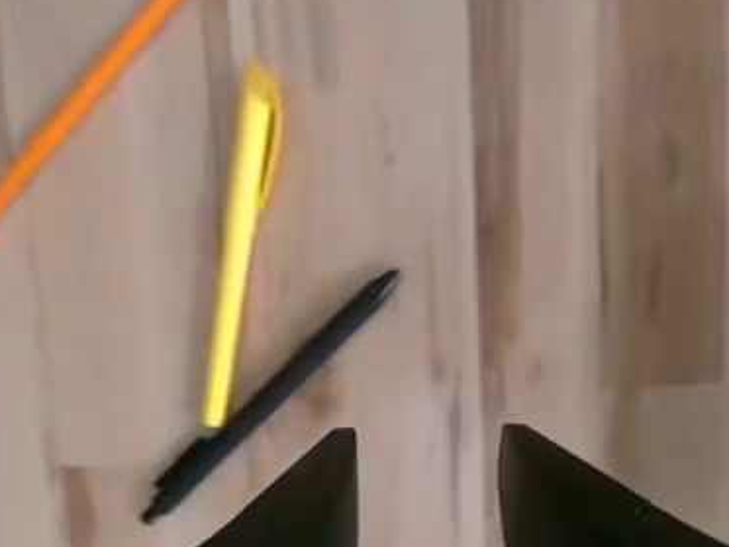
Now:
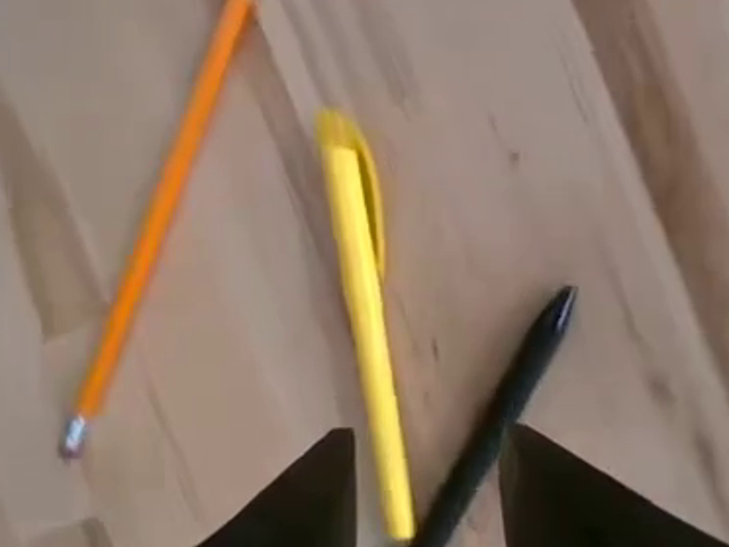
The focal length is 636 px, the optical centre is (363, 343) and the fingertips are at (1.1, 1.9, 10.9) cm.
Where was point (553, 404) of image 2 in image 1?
[359, 354]
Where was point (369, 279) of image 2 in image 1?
[247, 211]
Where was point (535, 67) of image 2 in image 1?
[428, 97]
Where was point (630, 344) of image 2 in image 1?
[426, 328]
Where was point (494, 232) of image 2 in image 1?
[354, 211]
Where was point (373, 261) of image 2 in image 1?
[256, 198]
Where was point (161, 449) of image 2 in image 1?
[27, 297]
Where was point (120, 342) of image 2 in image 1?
[15, 191]
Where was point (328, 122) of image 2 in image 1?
[255, 74]
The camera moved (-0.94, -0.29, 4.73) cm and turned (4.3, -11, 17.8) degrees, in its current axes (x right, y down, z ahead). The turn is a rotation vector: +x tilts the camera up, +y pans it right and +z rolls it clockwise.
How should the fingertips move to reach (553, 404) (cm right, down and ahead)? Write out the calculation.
In image 1: (359, 354)
Lens distortion: small
Without the rotation = (359, 354) rotated by (-4.3, 11, -17.8) degrees = (492, 383)
Shift in x = 492 − 553 = -61 px
Pixels from centre = 492 − 363 = 129 px
Depth = (focal length × move right − pixels from centre × move ahead) ÷ shift = (636 × (-0.94) − 129 × 4.73) ÷ (-61) = (-597.84 − 610.17) ÷ (-61) = -1208.01 ÷ (-61) = 19.8 cm
Right of the camera = (x − centre x) × depth ÷ focal length = (553 − 363) × 19.8 ÷ 636 = 5.9 cm
Down from the camera = (y − centre y) × depth ÷ focal length = (404 − 343) × 19.8 ÷ 636 = 1.9 cm
From the fingertips = (right, down, depth) − fingertips = (5.9, 1.9, 19.8) − (1.1, 1.9, 10.9) = (4.8, 0.0, 8.9) cm
Would closing now pinch that exact spot? no
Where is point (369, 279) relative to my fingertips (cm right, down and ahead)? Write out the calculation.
In image 1: (247, 211)
Lens distortion: small
Without the rotation = (247, 211) rotated by (-4.3, 11, -17.8) degrees = (343, 284)
Shift in x = 343 − 369 = -26 px
Pixels from centre = 343 − 363 = -20 px
Depth = (focal length × move right − pixels from centre × move ahead) ÷ shift = (636 × (-0.94) − (-20) × 4.73) ÷ (-26) = (-597.84 − (-94.6)) ÷ (-26) = -503.24 ÷ (-26) = 19.4 cm
Right of the camera = (x − centre x) × depth ÷ focal length = (369 − 363) × 19.4 ÷ 636 = 0.2 cm
Down from the camera = (y − centre y) × depth ÷ focal length = (279 − 343) × 19.4 ÷ 636 = -2.0 cm
From the fingertips = (right, down, depth) − fingertips = (0.2, -2.0, 19.4) − (1.1, 1.9, 10.9) = (-0.9, -3.9, 8.5) cm
Would closing now pinch that exact spot? no
